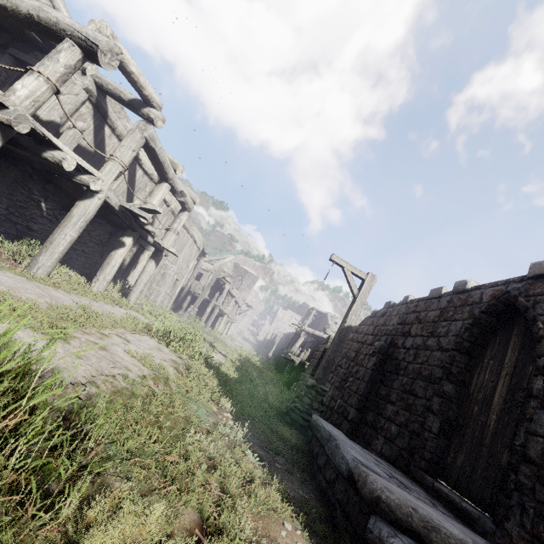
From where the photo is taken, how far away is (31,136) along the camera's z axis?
531 centimetres

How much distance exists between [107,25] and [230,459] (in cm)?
812

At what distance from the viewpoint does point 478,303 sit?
6445 millimetres

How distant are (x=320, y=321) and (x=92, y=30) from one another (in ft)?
138

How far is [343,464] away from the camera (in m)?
3.83

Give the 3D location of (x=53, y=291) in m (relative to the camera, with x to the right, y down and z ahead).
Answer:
(-4.07, 0.37, 5.06)

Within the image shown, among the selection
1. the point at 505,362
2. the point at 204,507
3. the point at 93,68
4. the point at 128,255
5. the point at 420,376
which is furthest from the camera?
the point at 128,255

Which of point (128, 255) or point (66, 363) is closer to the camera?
point (66, 363)

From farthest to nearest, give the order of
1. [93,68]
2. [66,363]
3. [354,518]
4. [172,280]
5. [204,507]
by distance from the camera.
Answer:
[172,280] → [93,68] → [354,518] → [66,363] → [204,507]

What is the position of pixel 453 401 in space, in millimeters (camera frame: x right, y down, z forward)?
(4001, 2858, 5996)

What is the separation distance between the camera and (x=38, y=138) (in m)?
5.25

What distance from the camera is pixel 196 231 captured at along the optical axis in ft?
63.9

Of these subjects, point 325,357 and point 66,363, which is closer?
point 66,363

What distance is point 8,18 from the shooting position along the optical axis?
5.37 meters

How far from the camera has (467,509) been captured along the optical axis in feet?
14.4

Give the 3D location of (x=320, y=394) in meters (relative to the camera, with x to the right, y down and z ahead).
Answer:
(1.26, 3.24, 7.16)

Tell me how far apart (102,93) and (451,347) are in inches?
472

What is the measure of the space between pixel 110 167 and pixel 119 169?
0.21 meters

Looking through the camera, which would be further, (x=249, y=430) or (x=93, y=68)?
(x=93, y=68)

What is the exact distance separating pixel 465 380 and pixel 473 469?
1.74 meters

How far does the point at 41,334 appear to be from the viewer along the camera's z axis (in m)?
3.19

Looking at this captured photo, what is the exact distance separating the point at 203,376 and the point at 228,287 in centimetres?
2217

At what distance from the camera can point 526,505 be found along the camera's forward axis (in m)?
3.73
